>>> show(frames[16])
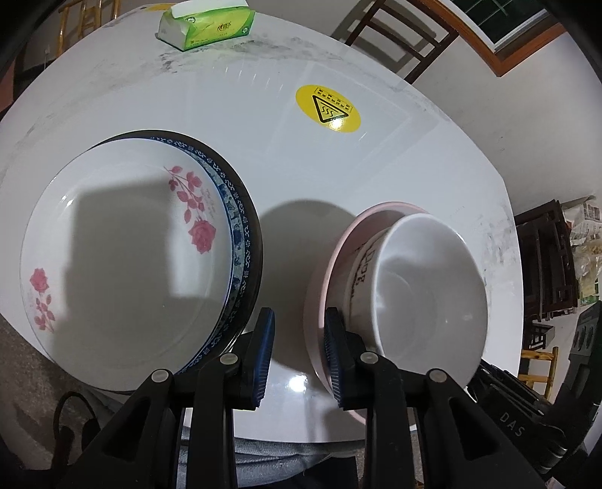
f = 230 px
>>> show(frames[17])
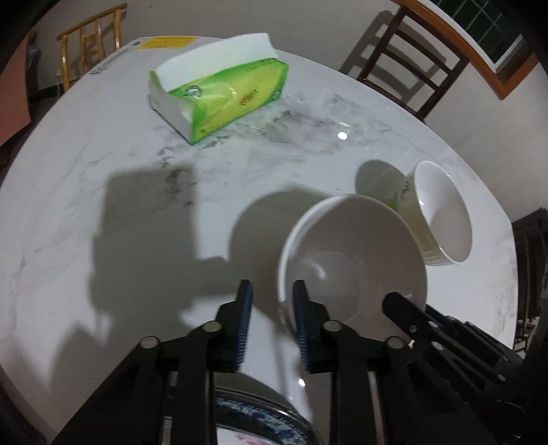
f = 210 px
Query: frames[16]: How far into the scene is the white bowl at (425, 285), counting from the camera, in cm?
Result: 17
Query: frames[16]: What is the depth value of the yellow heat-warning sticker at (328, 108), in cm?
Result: 26
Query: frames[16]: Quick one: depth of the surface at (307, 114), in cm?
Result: 25
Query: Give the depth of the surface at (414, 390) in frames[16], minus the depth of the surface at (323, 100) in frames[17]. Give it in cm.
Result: -19
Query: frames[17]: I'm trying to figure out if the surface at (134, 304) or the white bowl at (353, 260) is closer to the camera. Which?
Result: surface at (134, 304)
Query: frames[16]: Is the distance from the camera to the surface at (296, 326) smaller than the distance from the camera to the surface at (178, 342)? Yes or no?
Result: no
